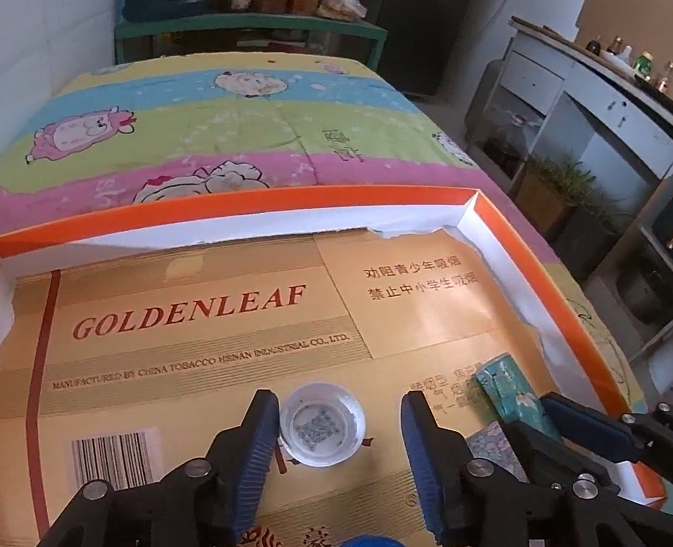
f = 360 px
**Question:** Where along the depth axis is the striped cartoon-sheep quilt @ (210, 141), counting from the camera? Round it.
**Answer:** 0.27 m

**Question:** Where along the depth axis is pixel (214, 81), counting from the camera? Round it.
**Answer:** 0.37 m

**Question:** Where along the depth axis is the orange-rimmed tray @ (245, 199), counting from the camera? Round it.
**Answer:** 0.17 m

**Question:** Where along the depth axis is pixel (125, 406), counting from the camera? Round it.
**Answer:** 0.11 m

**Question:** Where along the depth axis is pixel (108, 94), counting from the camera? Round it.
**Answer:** 0.33 m

